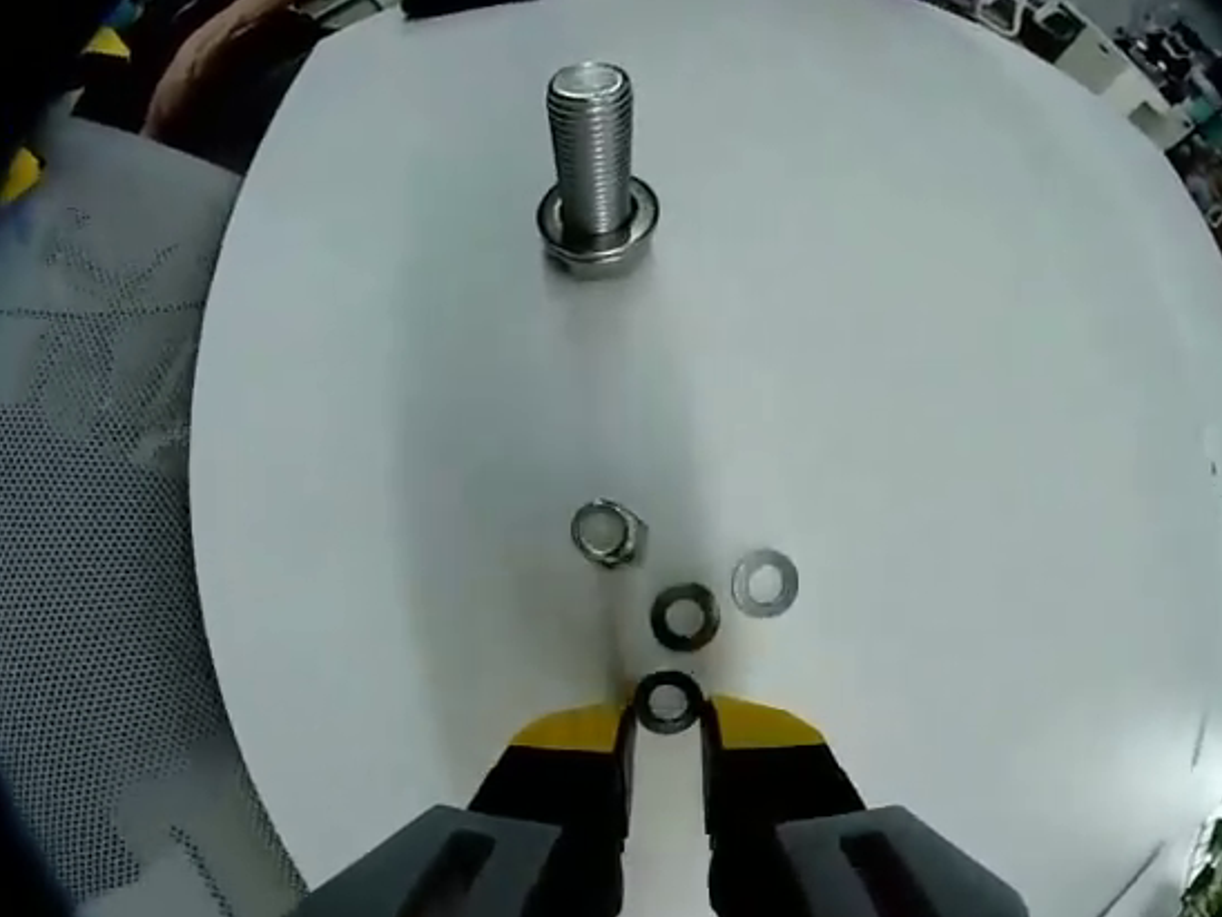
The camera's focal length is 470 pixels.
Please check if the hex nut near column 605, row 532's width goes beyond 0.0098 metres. Yep.
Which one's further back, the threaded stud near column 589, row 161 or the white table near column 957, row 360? The white table.
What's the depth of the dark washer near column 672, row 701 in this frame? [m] 0.125 metres.
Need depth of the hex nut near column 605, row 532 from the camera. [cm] 13.3 centimetres.
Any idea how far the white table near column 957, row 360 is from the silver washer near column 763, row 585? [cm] 11.4 centimetres.
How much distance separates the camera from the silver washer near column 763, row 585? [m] 0.133 metres.
